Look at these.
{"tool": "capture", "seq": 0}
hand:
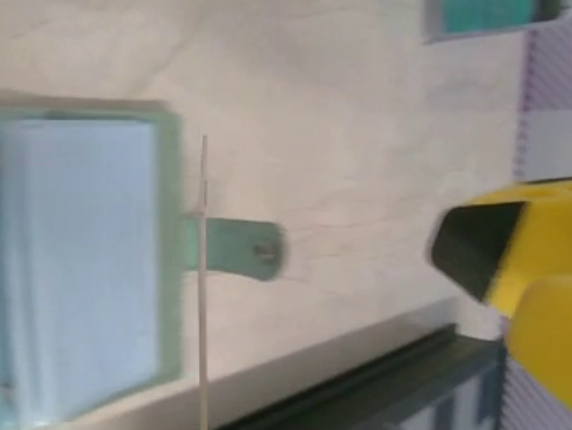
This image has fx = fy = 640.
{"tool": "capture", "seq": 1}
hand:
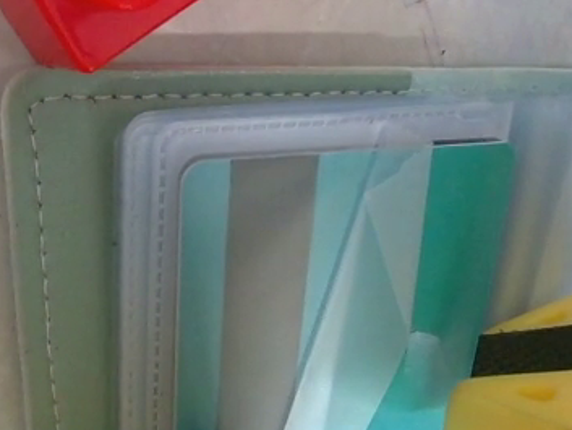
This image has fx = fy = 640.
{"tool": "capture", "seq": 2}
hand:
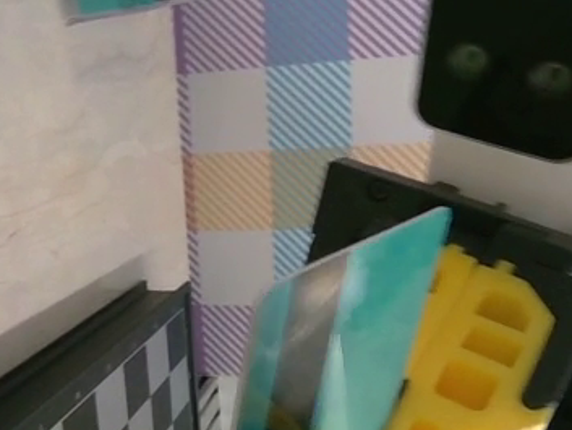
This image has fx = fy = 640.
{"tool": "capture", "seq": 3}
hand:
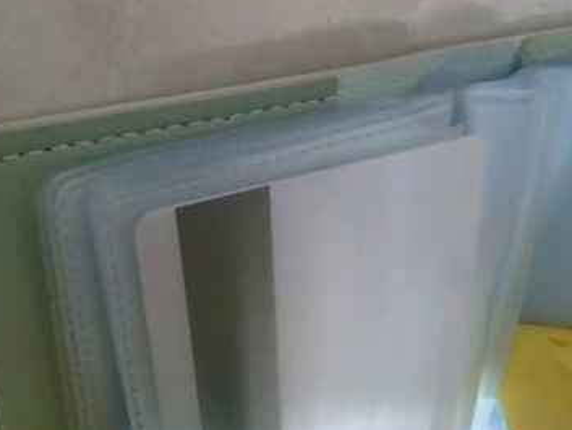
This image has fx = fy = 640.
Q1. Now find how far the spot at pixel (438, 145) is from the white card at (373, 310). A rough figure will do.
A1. approx. 1 inch

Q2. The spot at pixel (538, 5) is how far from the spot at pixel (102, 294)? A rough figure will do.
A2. approx. 4 inches

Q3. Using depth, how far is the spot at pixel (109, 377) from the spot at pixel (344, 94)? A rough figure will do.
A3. approx. 2 inches

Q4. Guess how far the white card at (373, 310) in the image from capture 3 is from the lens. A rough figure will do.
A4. approx. 4 inches

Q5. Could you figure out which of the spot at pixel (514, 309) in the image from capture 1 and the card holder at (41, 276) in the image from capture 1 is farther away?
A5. the spot at pixel (514, 309) in the image from capture 1

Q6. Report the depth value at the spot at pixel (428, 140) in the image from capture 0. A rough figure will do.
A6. approx. 18 inches

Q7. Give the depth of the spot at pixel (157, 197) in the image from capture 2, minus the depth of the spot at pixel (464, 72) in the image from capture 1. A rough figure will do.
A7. 18 inches

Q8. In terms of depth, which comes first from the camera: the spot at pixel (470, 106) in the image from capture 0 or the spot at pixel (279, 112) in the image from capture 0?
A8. the spot at pixel (279, 112) in the image from capture 0

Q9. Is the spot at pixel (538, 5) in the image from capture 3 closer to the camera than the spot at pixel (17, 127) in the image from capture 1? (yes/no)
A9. no

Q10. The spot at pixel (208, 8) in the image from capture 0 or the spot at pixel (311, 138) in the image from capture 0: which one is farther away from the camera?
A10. the spot at pixel (311, 138) in the image from capture 0

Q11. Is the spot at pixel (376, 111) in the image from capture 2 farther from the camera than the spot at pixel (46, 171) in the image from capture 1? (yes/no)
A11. yes

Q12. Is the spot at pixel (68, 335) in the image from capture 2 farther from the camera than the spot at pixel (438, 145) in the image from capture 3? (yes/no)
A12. yes

